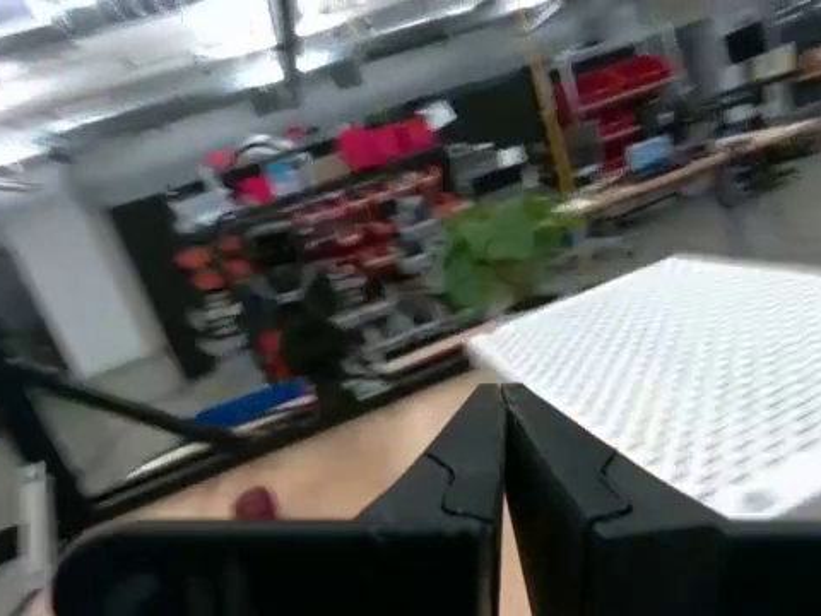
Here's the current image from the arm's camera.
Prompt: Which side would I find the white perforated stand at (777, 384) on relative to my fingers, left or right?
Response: Right

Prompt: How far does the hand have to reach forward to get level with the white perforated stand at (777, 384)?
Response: About 13.7 cm

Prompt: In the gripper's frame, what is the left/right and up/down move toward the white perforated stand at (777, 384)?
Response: Right: 14.9 cm and down: 6.9 cm

